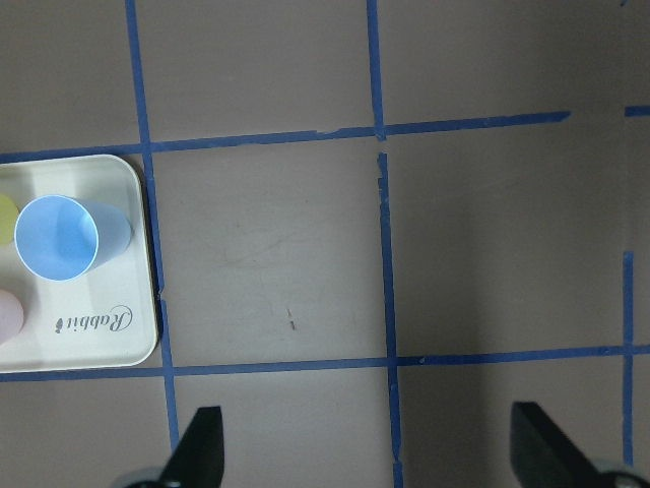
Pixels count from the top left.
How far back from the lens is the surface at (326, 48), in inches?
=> 18.2 inches.
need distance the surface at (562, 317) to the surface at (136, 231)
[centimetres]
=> 44.7 centimetres.
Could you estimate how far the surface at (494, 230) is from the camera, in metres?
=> 0.474 metres.
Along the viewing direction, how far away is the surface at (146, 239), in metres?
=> 0.488 metres.
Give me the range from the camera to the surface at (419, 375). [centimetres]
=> 49.5 centimetres.
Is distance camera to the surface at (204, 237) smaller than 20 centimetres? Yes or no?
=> No.
